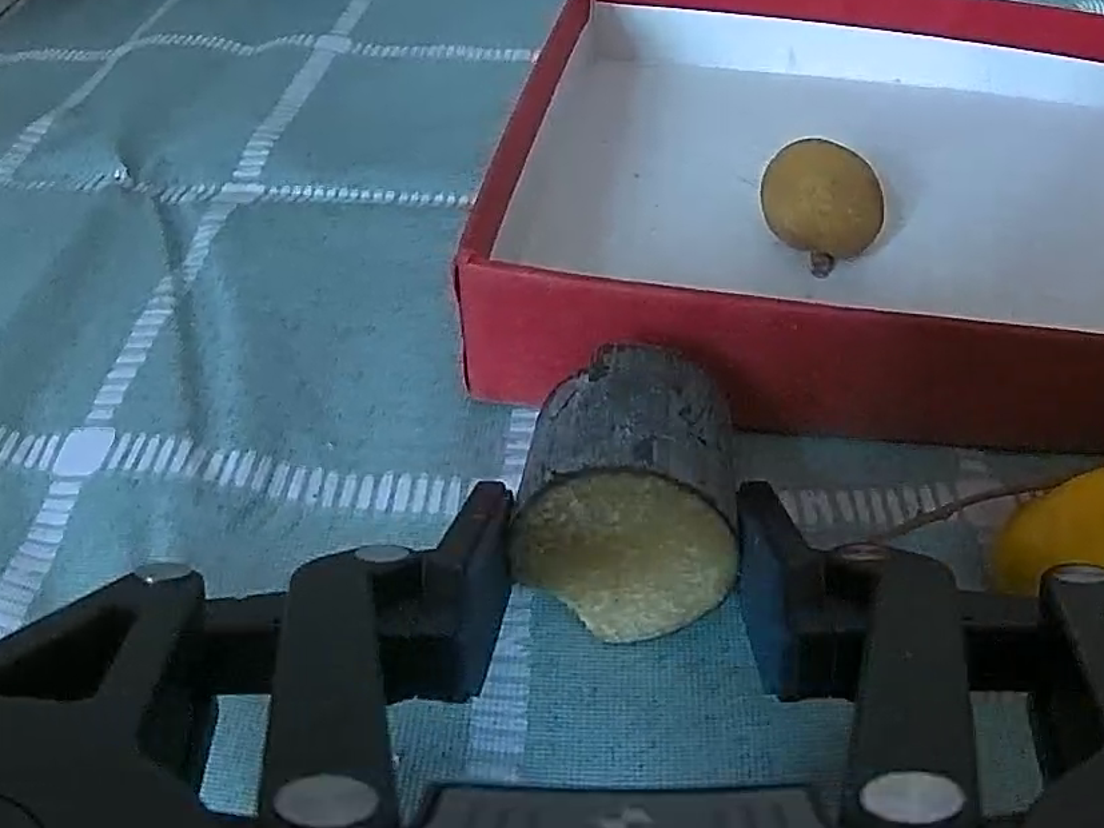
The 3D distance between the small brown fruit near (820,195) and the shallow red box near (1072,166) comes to 5 inches.
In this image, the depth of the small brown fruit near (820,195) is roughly 9 inches.
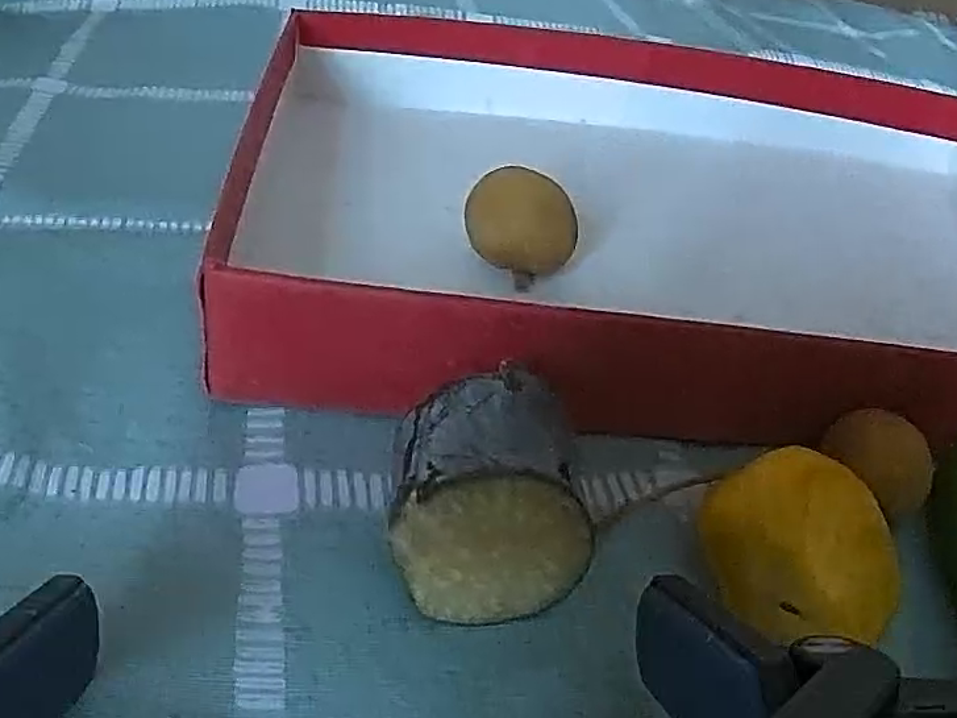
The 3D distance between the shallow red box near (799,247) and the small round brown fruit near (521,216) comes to 4 inches.
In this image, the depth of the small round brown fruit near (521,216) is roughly 10 inches.
